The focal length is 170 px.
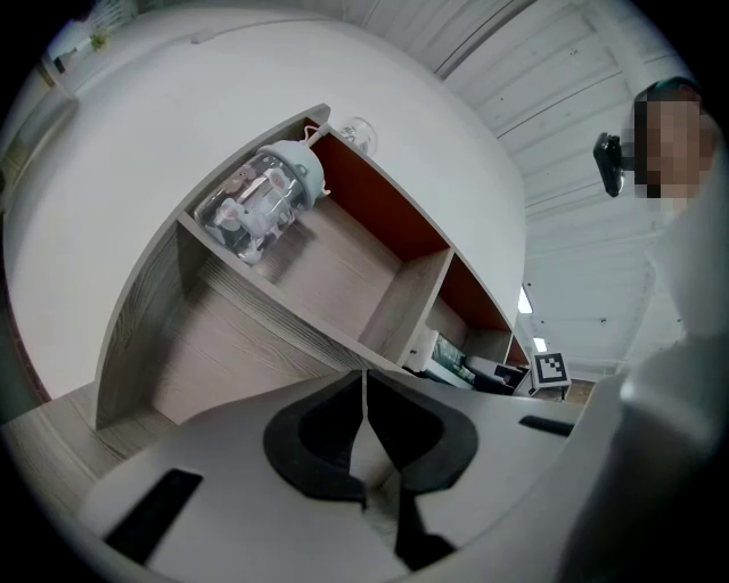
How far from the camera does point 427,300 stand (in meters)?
0.236

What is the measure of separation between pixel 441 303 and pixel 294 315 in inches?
13.92

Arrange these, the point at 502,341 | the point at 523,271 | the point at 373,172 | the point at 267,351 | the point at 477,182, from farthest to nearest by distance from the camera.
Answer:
the point at 523,271, the point at 477,182, the point at 502,341, the point at 267,351, the point at 373,172

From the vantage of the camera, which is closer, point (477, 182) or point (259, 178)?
point (259, 178)

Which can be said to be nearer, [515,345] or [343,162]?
[343,162]

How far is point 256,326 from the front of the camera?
0.826 ft

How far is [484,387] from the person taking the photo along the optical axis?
0.235 metres

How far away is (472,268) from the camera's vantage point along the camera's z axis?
286 millimetres

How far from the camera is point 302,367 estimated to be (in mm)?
278

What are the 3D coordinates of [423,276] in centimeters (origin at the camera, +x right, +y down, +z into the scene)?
(10.1, -2.3, 28.3)

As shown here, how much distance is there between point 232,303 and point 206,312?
49 millimetres

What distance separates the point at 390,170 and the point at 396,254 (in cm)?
23.2

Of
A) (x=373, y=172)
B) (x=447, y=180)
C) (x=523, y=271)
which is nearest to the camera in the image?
(x=373, y=172)

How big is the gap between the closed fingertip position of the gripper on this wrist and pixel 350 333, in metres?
0.221

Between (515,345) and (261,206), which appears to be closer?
(261,206)

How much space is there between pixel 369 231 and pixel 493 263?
53.0 centimetres

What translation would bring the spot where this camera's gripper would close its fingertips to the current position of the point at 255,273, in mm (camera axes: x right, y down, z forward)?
(-112, -68, 40)

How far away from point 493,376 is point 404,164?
0.536 m

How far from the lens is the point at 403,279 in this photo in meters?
0.334

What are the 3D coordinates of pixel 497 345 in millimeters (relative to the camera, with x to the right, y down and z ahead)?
(344, 145, 365)

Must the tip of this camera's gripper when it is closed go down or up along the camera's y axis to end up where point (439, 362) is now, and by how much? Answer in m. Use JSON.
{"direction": "down", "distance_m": 0.064}

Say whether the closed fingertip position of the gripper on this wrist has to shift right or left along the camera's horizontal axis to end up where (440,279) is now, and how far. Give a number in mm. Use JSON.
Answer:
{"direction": "right", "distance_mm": 108}

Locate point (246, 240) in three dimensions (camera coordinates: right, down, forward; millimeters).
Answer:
(-119, -50, 152)

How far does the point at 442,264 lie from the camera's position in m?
0.256

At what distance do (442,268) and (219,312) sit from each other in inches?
14.27

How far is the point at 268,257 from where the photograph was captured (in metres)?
0.275

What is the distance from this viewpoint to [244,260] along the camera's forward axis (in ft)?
0.537
